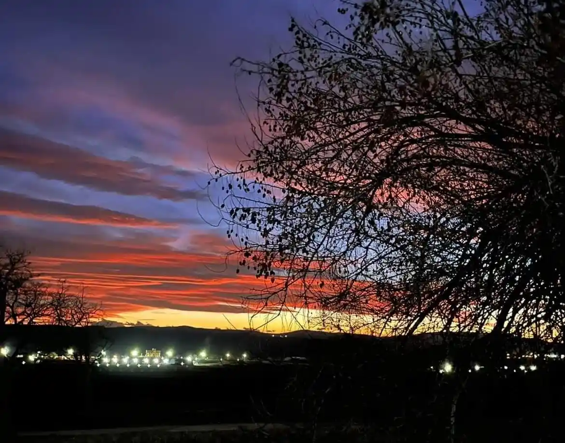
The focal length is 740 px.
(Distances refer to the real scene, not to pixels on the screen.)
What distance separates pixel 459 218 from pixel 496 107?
3.31ft

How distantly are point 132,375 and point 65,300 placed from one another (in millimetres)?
12224

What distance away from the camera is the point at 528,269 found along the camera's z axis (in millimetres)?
5957

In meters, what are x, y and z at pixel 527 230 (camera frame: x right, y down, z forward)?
(1.96, 0.07, 5.96)

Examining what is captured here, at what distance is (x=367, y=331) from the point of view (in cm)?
681

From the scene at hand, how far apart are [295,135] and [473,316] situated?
88.9 inches

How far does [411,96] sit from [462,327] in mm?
2041

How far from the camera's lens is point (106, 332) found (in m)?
43.0

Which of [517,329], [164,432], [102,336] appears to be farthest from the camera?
[102,336]

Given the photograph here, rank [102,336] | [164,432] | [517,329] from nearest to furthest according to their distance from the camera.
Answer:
[517,329] < [164,432] < [102,336]

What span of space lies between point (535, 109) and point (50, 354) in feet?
121

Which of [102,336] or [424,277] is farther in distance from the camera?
[102,336]

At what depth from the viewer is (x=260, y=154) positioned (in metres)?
7.00

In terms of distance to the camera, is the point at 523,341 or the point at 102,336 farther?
the point at 102,336

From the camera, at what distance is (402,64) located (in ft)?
21.4

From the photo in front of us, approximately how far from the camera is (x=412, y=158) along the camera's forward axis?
6.46 m

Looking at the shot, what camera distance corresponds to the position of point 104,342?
113 feet

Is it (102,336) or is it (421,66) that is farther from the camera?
(102,336)

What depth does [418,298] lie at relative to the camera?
20.8 feet

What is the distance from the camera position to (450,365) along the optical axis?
6.66 meters

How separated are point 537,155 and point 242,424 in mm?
15097

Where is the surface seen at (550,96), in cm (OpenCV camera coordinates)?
(218, -102, 602)

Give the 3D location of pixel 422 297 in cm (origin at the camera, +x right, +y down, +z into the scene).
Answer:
(125, 68, 663)
